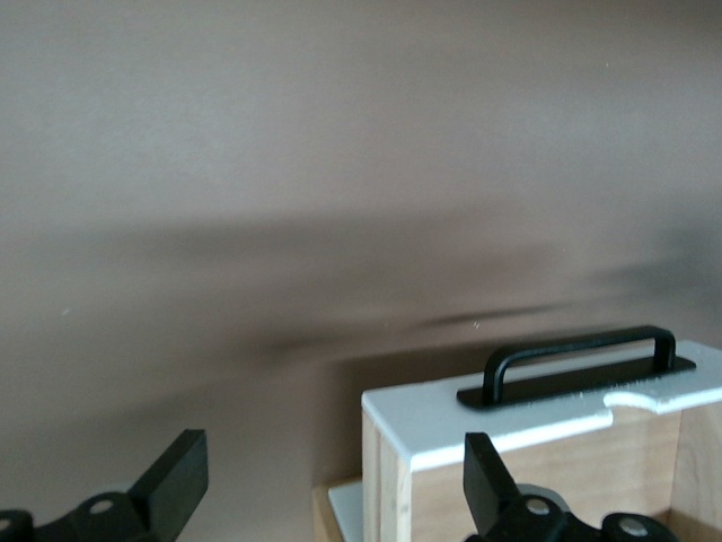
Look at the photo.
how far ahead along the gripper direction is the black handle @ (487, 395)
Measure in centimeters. 11.9cm
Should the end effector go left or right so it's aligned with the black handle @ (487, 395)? right
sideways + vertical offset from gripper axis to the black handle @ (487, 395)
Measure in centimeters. 9.1cm right, then 2.6cm down
